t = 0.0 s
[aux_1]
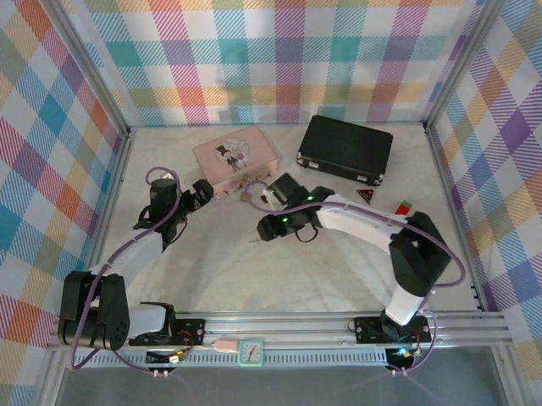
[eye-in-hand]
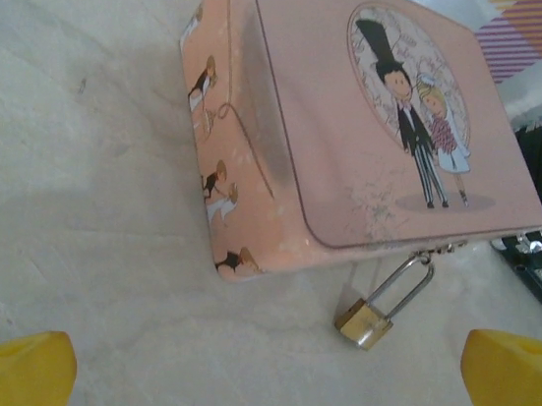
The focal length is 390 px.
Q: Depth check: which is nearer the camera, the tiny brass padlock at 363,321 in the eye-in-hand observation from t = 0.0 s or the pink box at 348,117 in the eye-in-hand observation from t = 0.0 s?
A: the pink box
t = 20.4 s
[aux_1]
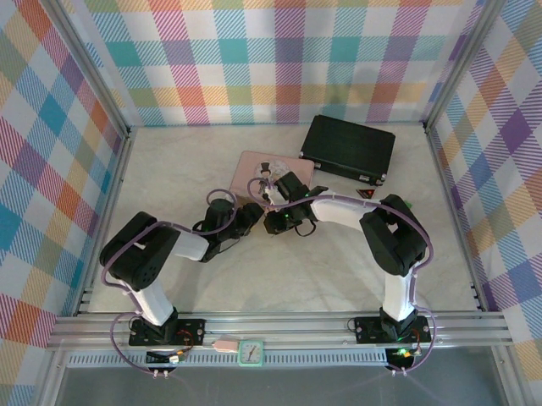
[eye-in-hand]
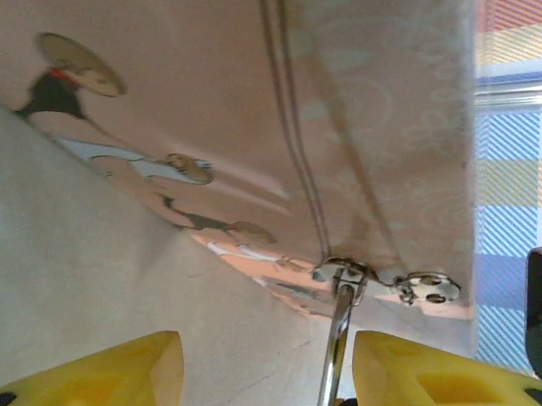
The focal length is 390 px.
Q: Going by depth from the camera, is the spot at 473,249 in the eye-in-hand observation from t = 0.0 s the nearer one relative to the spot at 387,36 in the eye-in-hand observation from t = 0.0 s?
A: no
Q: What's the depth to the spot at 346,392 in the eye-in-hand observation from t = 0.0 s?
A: around 245 millimeters
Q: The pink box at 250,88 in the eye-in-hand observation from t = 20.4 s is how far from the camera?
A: around 54 millimeters
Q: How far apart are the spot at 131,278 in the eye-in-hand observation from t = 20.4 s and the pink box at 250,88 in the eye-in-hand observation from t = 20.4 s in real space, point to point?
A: around 76 millimeters
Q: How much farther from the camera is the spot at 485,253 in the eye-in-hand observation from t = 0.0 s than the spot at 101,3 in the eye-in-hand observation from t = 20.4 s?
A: 349 millimeters
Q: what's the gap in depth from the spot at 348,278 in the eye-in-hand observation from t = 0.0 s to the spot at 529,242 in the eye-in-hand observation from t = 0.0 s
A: around 94 millimeters
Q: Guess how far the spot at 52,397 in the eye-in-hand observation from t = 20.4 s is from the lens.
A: around 63 millimeters
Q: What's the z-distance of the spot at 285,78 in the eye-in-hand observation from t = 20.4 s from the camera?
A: around 50 millimeters
